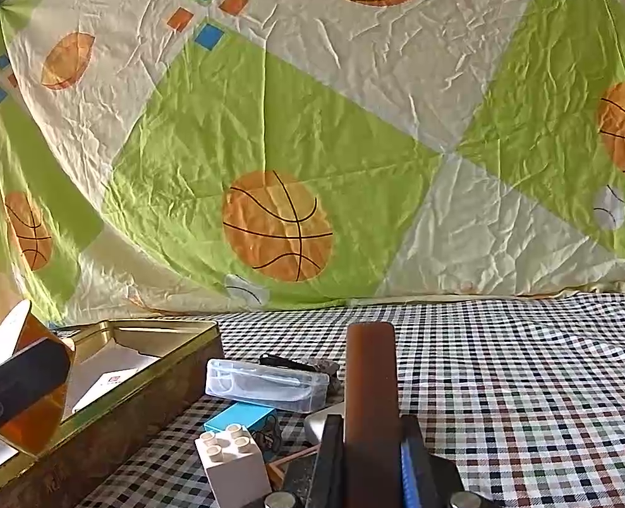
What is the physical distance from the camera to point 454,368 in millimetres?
314

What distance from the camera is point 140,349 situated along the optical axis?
43.0cm

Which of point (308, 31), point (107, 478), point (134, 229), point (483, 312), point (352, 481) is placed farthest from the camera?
point (134, 229)

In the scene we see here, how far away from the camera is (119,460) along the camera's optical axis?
0.223 m

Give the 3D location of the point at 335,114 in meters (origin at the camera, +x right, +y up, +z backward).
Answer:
(0.026, 0.189, -0.497)

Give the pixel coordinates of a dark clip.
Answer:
[294, 363]

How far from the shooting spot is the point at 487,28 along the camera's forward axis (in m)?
0.446

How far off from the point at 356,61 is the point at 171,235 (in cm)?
36.2

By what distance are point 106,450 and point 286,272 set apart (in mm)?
357

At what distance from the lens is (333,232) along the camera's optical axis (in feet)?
1.698

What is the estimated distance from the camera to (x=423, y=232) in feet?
1.636

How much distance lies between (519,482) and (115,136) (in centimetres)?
66.3

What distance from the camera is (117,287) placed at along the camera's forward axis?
610mm

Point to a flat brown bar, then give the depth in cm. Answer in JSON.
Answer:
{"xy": [373, 460], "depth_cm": 9.1}

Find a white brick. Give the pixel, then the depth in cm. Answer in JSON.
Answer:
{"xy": [234, 469], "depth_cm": 16.9}

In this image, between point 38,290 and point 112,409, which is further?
point 38,290

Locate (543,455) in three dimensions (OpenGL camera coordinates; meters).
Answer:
(0.137, -0.117, -0.178)

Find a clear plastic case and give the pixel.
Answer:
(268, 384)

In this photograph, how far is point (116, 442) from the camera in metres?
0.225

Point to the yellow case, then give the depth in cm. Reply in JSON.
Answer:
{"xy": [38, 409], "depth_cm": 11.4}

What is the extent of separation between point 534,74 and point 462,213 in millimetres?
238

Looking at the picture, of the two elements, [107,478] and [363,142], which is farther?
[363,142]

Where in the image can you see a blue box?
(243, 419)
